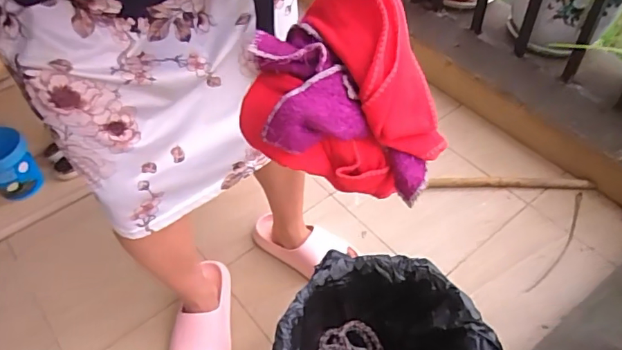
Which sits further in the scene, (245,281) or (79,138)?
(245,281)

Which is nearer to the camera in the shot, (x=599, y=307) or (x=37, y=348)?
(x=599, y=307)

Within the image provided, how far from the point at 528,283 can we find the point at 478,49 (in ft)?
1.97

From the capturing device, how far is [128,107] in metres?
0.55

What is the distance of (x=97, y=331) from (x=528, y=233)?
87.1 cm

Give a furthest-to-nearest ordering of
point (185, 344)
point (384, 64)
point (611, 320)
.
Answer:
point (185, 344)
point (611, 320)
point (384, 64)

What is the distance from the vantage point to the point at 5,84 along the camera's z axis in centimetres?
108.3

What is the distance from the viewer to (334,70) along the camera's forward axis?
386 mm

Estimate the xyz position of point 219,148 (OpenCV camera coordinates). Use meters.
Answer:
(-0.121, -0.035, 0.653)

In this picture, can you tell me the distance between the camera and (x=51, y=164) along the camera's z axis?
1.14 m

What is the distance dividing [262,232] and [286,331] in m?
0.40

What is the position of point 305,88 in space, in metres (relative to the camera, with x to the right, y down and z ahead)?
(-0.004, -0.068, 0.383)

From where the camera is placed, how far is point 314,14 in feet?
1.33

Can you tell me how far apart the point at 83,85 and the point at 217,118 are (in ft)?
0.56

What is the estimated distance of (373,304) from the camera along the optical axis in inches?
28.53

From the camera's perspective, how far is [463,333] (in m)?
0.61

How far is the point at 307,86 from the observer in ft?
1.25

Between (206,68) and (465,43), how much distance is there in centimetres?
85.7

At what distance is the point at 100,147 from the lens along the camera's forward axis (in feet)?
1.78

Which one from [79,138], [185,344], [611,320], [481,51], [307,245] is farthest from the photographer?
[481,51]

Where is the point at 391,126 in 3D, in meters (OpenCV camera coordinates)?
(0.064, -0.038, 0.383)

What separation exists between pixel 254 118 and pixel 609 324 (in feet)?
2.20
